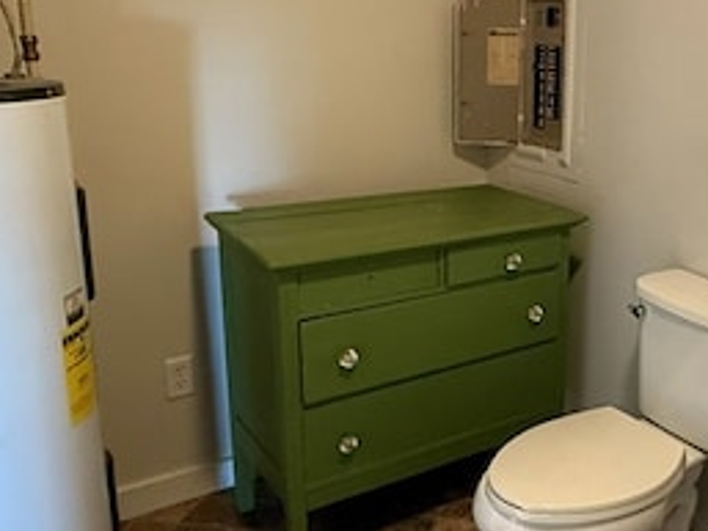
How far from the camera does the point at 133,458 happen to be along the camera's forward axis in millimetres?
2479

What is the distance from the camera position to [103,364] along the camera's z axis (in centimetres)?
238

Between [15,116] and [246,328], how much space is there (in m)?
0.84

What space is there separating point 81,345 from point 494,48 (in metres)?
1.45

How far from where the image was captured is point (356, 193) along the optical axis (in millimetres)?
2546

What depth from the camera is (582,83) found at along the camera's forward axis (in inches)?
88.2

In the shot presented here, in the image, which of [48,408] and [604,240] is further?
[604,240]

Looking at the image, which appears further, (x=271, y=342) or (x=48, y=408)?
(x=271, y=342)

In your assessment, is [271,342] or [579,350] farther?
[579,350]

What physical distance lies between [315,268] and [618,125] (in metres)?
0.93

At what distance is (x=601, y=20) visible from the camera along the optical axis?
2126mm

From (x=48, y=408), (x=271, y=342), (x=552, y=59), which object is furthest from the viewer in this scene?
(x=552, y=59)

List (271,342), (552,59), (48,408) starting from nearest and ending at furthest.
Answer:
(48,408) < (271,342) < (552,59)

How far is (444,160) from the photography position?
266 cm

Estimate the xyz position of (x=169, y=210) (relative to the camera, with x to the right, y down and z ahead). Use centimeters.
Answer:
(-46, -15, 233)

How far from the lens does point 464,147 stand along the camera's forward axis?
2.67m

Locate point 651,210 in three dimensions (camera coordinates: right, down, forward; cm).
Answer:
(80, -15, 208)

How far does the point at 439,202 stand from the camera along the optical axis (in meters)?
2.44

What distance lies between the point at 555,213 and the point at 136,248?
111 cm

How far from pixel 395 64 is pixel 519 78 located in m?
0.38

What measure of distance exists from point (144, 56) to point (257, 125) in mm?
331

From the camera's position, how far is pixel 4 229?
1.53m

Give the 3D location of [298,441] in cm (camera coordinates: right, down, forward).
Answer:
(-10, 40, 200)
